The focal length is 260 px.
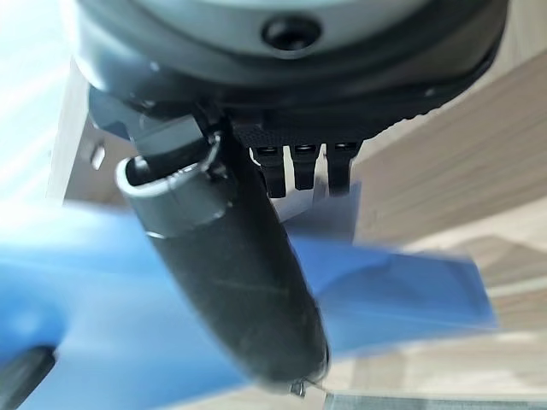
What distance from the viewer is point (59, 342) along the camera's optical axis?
0.171 meters

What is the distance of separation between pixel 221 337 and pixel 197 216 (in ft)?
0.138

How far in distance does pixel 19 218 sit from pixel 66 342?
93mm

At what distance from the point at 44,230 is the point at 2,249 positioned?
21 millimetres

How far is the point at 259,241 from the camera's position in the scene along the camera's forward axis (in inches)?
2.72

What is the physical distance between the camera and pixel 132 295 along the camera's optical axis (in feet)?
0.478

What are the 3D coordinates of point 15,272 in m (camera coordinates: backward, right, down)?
(-0.135, -0.137, 0.032)

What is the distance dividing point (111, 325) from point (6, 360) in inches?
3.22

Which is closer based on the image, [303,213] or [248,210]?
[248,210]

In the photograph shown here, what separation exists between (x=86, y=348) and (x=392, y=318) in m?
0.203

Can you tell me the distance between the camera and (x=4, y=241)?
0.129 m

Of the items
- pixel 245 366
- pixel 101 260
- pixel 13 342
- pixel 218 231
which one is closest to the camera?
pixel 218 231

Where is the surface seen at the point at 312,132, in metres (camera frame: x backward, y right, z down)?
(-0.069, 0.011, -0.022)

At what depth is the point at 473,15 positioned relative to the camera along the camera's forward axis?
4.1cm

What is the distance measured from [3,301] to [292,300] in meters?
0.187

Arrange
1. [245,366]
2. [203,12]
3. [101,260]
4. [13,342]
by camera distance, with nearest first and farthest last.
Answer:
[203,12] < [245,366] < [101,260] < [13,342]

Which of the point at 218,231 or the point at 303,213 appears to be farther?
the point at 303,213

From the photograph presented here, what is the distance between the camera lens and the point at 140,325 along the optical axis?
0.164 metres

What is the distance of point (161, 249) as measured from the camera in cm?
6.5

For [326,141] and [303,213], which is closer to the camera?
[326,141]

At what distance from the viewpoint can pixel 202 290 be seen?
7.0 cm

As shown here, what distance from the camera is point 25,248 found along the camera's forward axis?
0.130 meters

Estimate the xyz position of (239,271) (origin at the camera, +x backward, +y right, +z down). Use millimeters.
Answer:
(-68, -9, 15)
